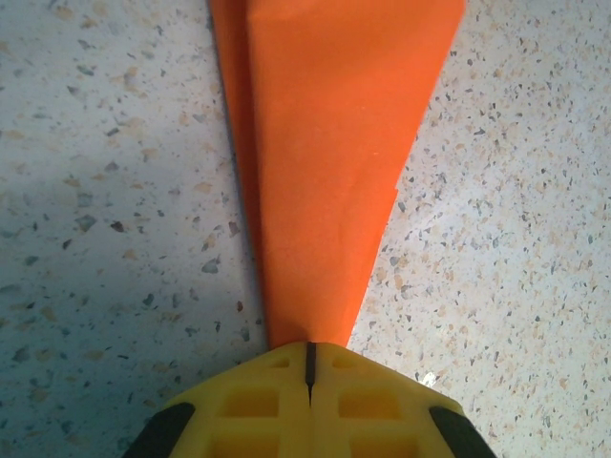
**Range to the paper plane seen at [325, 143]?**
3.7 inches.

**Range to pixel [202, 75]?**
3.2 inches.

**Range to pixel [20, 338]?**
2.7 inches.

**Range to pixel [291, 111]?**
3.5 inches.

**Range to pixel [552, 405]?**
5.9 inches.

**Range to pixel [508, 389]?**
5.3 inches.

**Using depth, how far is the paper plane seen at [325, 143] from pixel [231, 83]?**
1.0 inches.

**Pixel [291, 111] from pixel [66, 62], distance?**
1.8 inches.

